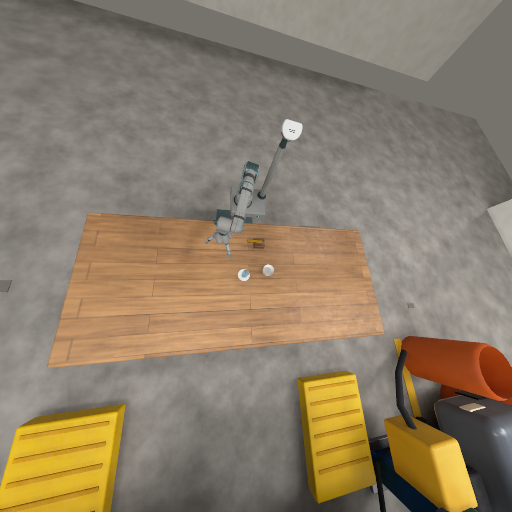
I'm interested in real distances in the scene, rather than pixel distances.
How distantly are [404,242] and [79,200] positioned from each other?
16.570 ft

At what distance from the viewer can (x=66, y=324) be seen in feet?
3.90

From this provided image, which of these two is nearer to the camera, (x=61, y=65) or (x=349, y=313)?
(x=349, y=313)

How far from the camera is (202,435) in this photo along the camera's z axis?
5.925 ft

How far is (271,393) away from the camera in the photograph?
2060mm

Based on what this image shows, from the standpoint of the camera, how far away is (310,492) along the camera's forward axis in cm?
186.4

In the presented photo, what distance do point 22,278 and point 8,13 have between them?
4456 millimetres

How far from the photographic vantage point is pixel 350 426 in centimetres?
197.7

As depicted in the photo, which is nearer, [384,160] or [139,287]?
[139,287]

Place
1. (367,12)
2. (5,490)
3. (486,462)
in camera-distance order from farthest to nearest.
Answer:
(367,12) > (486,462) > (5,490)

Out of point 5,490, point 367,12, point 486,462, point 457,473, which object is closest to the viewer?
point 5,490

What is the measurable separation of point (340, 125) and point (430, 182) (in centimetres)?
243.1

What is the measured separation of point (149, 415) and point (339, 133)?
5.49 metres

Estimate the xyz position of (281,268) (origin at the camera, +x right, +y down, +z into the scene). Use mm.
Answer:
(237, 116, 1675)

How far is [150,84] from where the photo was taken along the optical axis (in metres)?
3.08

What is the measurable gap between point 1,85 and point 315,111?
5058 millimetres

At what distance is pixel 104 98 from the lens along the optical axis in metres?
2.77

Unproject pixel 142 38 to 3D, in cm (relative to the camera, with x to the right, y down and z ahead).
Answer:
(-213.2, -408.5, 338.2)

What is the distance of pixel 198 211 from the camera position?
255.2 cm

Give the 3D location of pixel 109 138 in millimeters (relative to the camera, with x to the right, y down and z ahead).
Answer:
(-2103, -1686, 2584)

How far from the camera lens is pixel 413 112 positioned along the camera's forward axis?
4950 millimetres

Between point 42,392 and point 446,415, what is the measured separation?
13.674 ft

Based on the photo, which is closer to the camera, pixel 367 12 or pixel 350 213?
pixel 350 213
